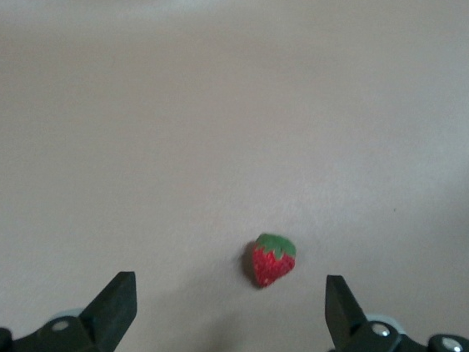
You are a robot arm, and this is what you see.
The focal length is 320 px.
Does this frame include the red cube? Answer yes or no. No.
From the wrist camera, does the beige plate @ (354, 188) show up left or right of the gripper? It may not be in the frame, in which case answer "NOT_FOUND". NOT_FOUND
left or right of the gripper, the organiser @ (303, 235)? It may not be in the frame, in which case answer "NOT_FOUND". NOT_FOUND
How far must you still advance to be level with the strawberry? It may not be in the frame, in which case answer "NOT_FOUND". 2.0 in.
